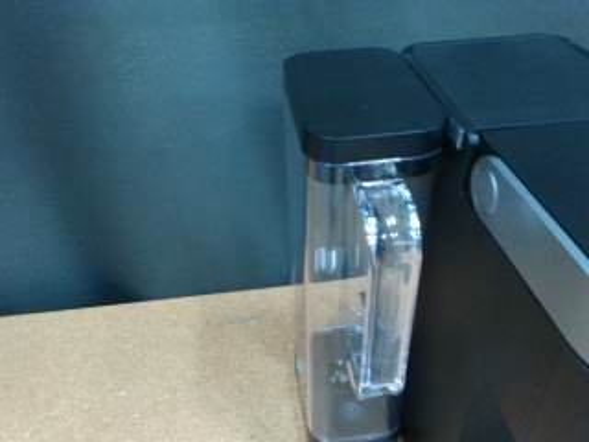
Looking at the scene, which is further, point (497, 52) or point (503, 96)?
point (497, 52)

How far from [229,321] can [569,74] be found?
39.6 centimetres

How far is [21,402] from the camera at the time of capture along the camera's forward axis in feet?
1.69

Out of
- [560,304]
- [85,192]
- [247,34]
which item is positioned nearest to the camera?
[560,304]

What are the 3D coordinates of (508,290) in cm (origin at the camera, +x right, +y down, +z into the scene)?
(9.3, 3.2, 25.7)

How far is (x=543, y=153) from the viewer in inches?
10.35

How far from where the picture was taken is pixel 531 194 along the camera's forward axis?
239 millimetres

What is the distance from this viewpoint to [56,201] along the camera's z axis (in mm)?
543

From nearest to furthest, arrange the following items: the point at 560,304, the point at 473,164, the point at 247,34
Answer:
the point at 560,304 < the point at 473,164 < the point at 247,34

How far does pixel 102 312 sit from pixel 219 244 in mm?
147

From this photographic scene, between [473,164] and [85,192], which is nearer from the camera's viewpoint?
[473,164]

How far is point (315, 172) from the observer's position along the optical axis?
297 millimetres

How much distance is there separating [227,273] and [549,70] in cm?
38.9

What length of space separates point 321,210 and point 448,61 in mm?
131

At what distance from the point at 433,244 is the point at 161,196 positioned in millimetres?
302

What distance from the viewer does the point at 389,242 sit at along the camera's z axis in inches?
11.00

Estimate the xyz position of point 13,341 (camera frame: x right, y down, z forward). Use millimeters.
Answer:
(-293, 122, 573)

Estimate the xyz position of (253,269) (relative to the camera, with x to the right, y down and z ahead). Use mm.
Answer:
(-56, 54, 620)

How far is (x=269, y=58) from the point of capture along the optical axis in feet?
1.57

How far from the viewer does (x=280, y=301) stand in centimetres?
61.2

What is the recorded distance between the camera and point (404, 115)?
0.30 meters

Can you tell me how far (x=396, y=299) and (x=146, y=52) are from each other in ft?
0.99

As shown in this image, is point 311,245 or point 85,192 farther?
point 85,192
